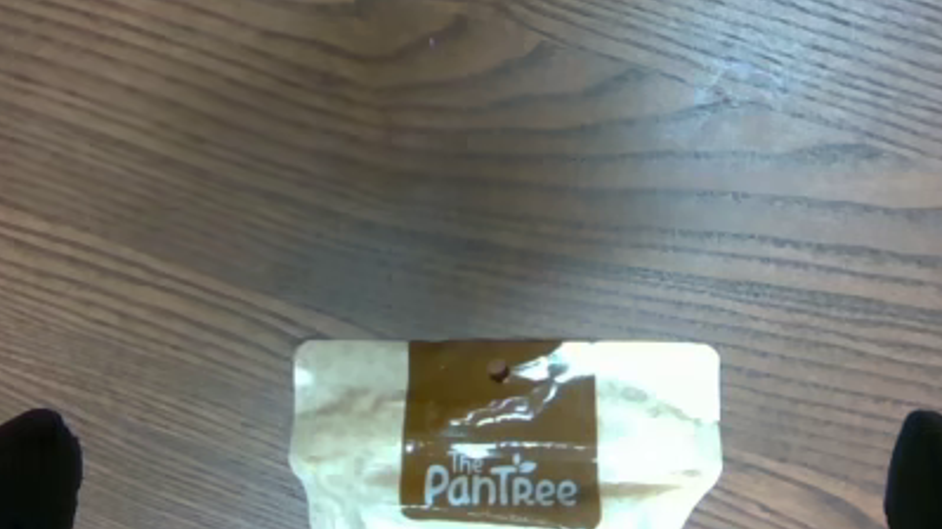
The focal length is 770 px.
L/R of the Pantree pouch w.r.t. gripper ... right
Vertical fingertip aim correction toward the Pantree pouch (wrist cam) ... down
depth at the Pantree pouch ... 11 inches
